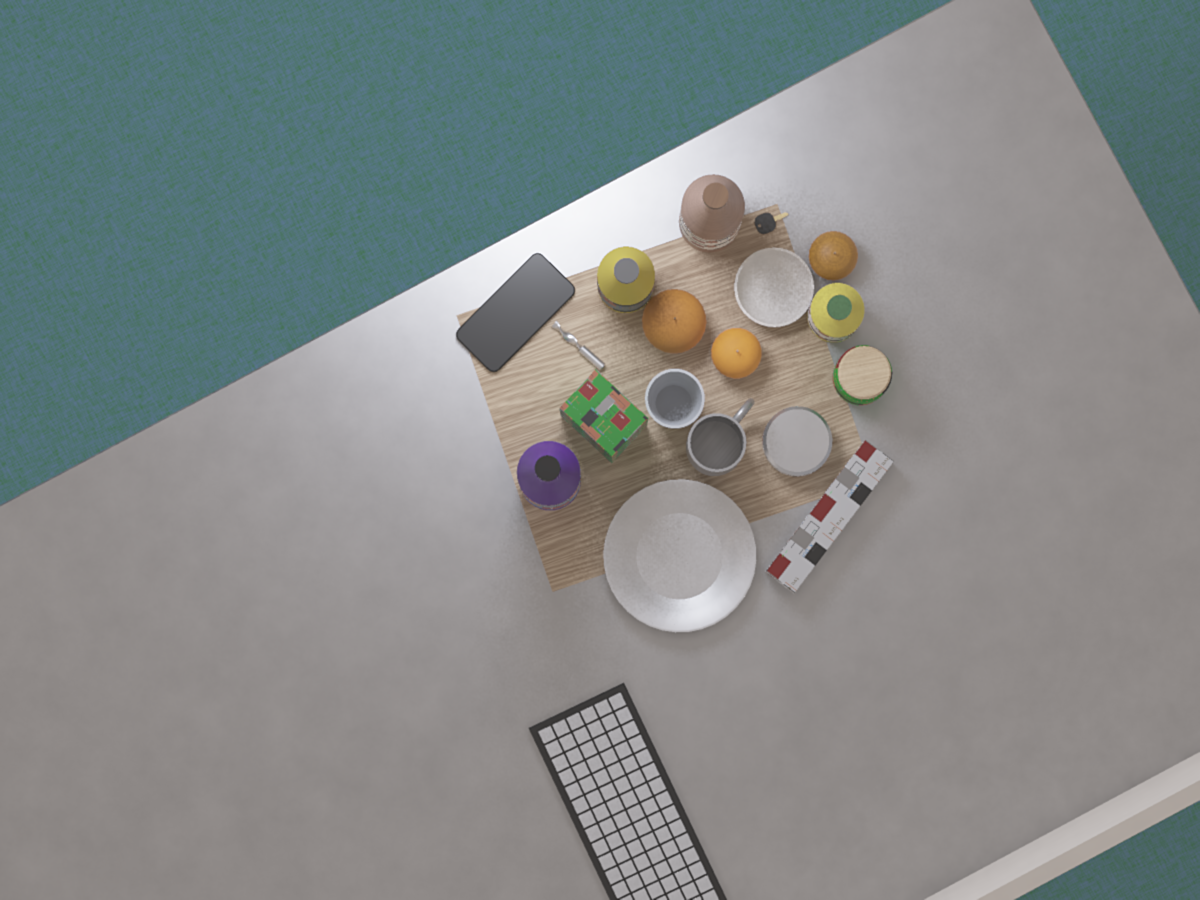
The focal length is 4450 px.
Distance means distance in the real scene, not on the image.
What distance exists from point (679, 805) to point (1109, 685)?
549mm

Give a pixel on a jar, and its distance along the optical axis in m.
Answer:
[862, 375], 5.388 m

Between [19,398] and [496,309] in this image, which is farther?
[19,398]

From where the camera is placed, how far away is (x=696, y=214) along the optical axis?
17.314 ft

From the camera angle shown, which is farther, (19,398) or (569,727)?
(19,398)

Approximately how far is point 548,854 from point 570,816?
2.18 inches

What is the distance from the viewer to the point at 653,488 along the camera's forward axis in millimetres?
5455

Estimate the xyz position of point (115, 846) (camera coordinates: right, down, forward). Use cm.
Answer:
(-59.4, 48.6, 545.4)

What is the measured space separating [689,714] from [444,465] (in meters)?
0.43

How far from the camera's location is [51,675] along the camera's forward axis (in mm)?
5465

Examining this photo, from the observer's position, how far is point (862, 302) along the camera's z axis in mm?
5392

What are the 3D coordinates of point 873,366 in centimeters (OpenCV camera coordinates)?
(33.1, -10.1, 538.8)

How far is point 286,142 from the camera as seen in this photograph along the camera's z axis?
6.29m

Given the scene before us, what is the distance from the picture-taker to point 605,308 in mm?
5489

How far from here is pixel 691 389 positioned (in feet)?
17.87

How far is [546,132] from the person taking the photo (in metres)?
6.29

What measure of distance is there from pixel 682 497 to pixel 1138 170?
1.15 metres
